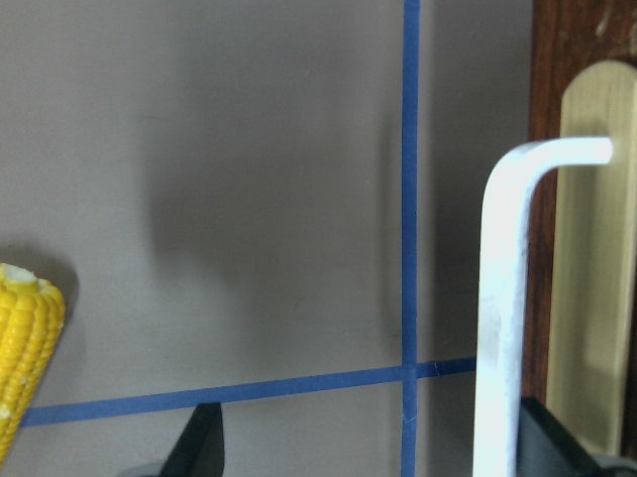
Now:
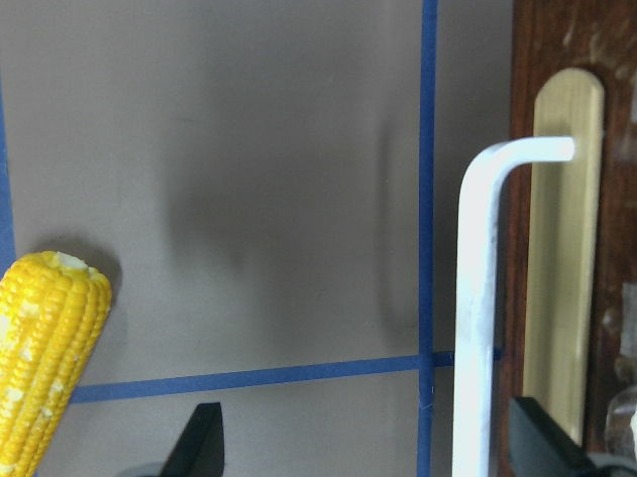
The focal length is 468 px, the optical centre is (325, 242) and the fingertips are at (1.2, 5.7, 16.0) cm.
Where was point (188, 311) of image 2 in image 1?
[154, 324]
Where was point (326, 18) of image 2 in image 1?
[302, 7]
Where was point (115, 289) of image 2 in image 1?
[71, 303]
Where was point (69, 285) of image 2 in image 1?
[13, 302]
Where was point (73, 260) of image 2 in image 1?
[20, 272]
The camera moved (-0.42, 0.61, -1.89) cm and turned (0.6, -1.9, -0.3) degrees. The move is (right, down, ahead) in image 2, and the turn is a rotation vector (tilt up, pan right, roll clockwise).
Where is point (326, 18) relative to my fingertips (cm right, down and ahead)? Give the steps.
Match in image 1: (302, 7)
Lens distortion: small
Corrected for the turn = (302, 7) rotated by (-0.6, 1.9, 0.3) degrees = (319, 13)
Parallax in x = 319 − 326 = -7 px, too small to triangulate
Depth ≈ 27.1 cm
Right of the camera = (x − centre x) × depth / focal length = (326 − 325) × 27.1 / 468 = 0.1 cm
Down from the camera = (y − centre y) × depth / focal length = (18 − 242) × 27.1 / 468 = -13.0 cm
Offset = (right, down, depth) − fingertips = (0.1, -13.0, 27.1) − (1.2, 5.7, 16.0) = (-1.1, -18.7, 11.1) cm
Would closing now pinch that exact spot? no
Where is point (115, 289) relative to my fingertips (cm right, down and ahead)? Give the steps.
Match in image 1: (71, 303)
Lens distortion: small
Corrected for the turn = (71, 303) rotated by (-0.6, 1.9, 0.3) degrees = (90, 306)
Parallax in x = 90 − 115 = -25 px
Pixels from centre = 90 − 325 = -235 px
Depth = (focal length × move right − pixels from centre × move ahead) / parallax = (468 × (-0.42) − (-235) × (-1.89)) / (-25) = (-196.56 − 444.15) / (-25) = -640.71 / (-25) = 25.6 cm
Right of the camera = (x − centre x) × depth / focal length = (115 − 325) × 25.6 / 468 = -11.5 cm
Down from the camera = (y − centre y) × depth / focal length = (289 − 242) × 25.6 / 468 = 2.6 cm
Offset = (right, down, depth) − fingertips = (-11.5, 2.6, 25.6) − (1.2, 5.7, 16.0) = (-12.7, -3.1, 9.6) cm
Would closing now pinch that exact spot? no
